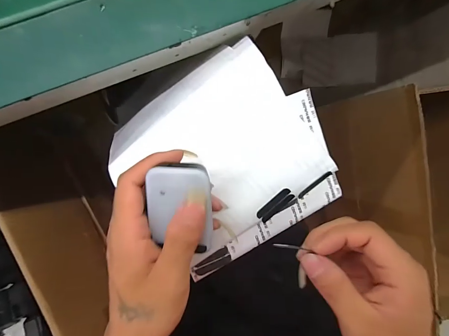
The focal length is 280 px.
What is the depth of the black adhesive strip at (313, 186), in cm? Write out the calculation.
Edges: (298, 197), (331, 171)
True size ≈ 3.9 cm
Apparent size = √((331 − 298)² + (197 − 171)²) = 42 px
Depth = focal length × true size / apparent size = 280 × 3.9 / 42 = 26.0 cm
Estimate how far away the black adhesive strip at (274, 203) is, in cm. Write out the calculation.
Edges: (256, 216), (288, 188)
True size ≈ 3.8 cm
Apparent size = √((288 − 256)² + (216 − 188)²) = 43 px
Depth = focal length × true size / apparent size = 280 × 3.8 / 43 = 24.7 cm
